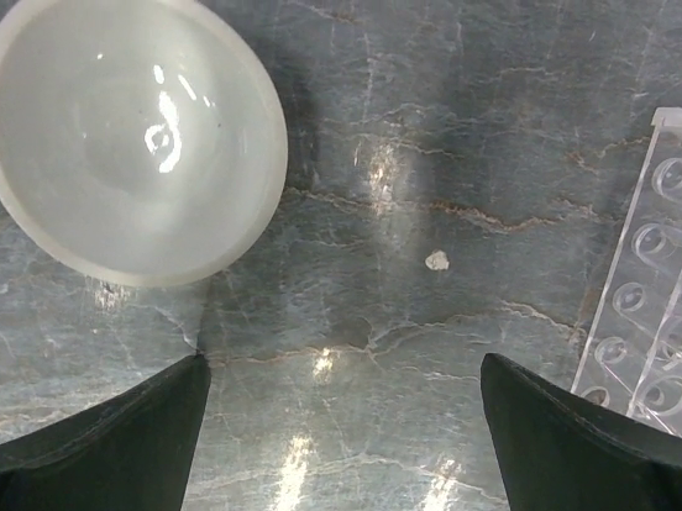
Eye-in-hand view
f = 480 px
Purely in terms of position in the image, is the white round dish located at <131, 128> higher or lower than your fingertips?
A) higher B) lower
A
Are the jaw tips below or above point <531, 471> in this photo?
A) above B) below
A
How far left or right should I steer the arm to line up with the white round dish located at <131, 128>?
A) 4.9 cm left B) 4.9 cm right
A
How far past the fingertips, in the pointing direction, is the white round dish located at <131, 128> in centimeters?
2.2 cm
